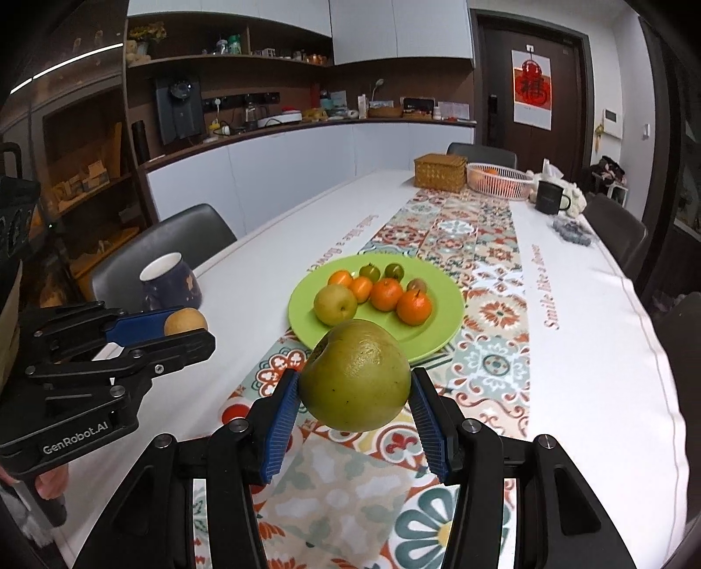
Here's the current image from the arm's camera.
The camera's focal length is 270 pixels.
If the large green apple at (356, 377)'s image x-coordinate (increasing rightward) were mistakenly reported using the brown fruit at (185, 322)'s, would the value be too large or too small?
too small

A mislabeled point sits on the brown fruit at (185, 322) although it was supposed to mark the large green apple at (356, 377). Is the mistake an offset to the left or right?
left

